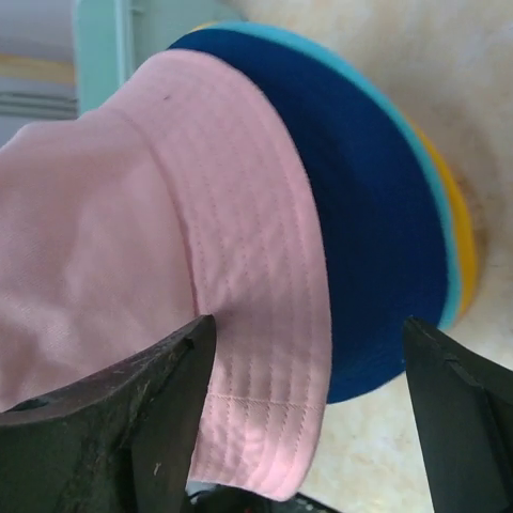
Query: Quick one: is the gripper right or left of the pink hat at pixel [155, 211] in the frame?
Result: right
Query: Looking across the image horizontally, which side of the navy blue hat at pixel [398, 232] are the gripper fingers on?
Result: left
